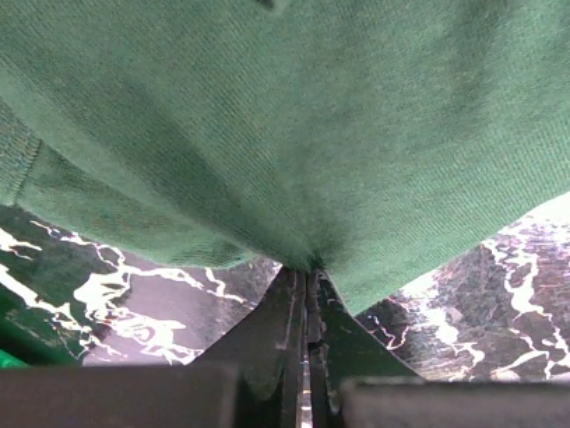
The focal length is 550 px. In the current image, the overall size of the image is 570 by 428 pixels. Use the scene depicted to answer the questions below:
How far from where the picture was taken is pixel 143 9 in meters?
0.094

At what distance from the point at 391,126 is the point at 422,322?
0.398ft

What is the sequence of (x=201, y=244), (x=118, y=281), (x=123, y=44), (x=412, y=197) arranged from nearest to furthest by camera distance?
(x=123, y=44) < (x=412, y=197) < (x=201, y=244) < (x=118, y=281)

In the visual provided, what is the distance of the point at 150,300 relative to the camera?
19.8 centimetres

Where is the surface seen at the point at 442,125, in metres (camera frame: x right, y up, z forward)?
(0.032, 0.018, 0.109)

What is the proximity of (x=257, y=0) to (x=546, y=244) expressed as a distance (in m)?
0.133

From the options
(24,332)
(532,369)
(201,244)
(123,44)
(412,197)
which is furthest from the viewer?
(532,369)

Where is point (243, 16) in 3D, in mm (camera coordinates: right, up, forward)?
(-7, 35, 96)

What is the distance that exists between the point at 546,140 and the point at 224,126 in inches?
2.61

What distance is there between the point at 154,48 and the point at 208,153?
25 millimetres

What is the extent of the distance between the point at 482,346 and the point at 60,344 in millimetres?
173

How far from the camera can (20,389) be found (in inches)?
1.32

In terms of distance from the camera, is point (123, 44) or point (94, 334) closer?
point (123, 44)

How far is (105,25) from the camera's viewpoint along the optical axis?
0.096 metres

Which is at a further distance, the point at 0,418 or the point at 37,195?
the point at 37,195

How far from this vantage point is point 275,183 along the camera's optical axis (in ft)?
0.411

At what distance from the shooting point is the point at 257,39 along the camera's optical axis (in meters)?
0.100

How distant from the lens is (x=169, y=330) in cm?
21.4

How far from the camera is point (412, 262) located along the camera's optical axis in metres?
0.141

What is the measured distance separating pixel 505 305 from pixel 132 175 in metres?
0.152

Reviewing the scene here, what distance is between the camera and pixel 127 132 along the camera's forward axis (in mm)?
109

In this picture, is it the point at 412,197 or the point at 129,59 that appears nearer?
the point at 129,59

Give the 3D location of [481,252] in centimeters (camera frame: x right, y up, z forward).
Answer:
(6.6, -1.3, 17.9)
